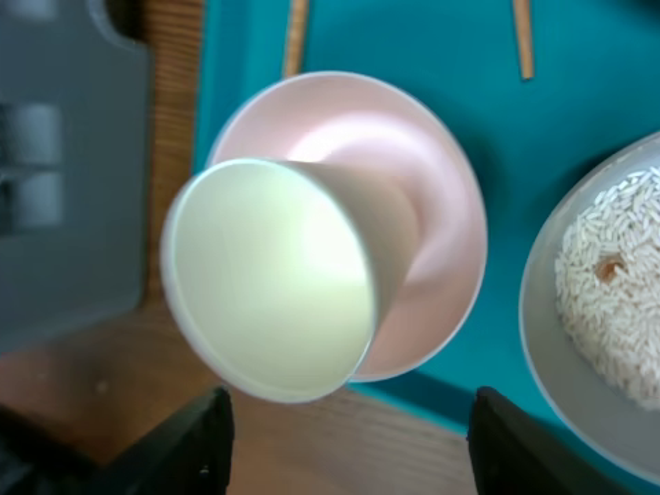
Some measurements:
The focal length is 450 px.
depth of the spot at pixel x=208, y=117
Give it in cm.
22.7 centimetres
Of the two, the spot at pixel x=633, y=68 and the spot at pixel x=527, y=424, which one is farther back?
the spot at pixel x=633, y=68
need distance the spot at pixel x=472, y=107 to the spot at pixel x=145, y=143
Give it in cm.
18.6 centimetres
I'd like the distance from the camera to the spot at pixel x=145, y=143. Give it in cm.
26.4 centimetres
